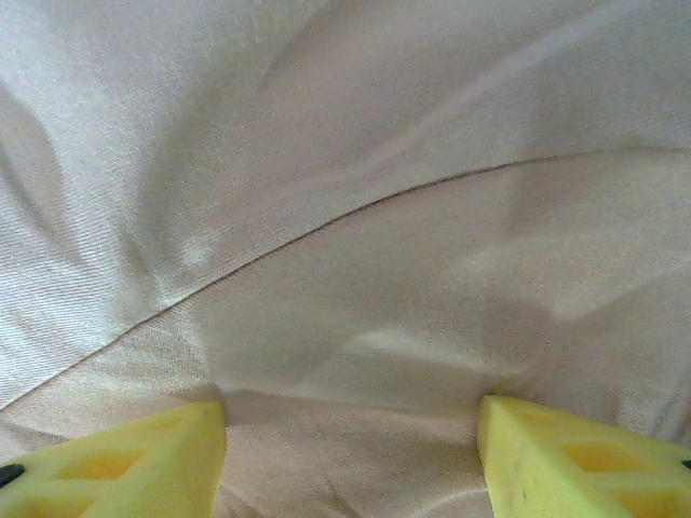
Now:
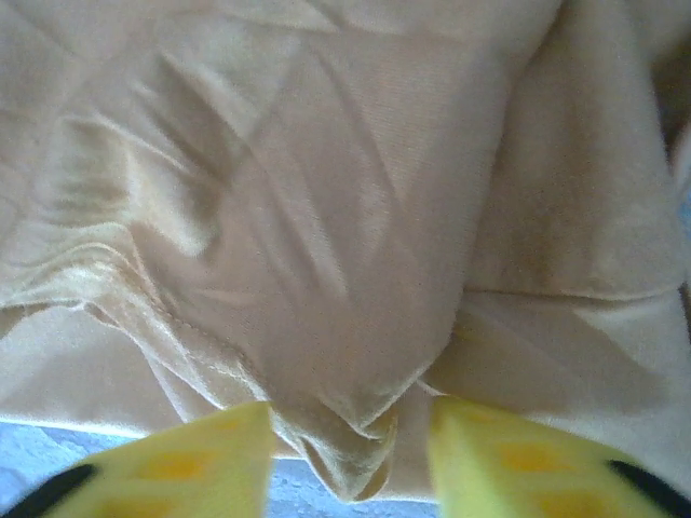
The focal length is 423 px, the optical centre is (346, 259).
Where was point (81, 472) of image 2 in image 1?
on the gripper
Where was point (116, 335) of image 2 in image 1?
out of view
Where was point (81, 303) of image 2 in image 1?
out of view
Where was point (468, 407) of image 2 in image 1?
on the gripper
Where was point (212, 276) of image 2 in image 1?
out of view
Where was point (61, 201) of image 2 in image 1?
out of view
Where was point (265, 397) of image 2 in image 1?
moved
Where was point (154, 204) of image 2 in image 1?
out of view
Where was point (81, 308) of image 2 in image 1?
out of view
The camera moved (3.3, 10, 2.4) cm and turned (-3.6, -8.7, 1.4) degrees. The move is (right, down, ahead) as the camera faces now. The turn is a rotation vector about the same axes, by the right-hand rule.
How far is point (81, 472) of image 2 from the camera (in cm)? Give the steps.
Match in image 1: it moves with the camera, so can't triangulate
Depth ≈ 6.3 cm
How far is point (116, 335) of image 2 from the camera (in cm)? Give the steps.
Match in image 1: out of view, so can't triangulate
Depth ≈ 13.7 cm
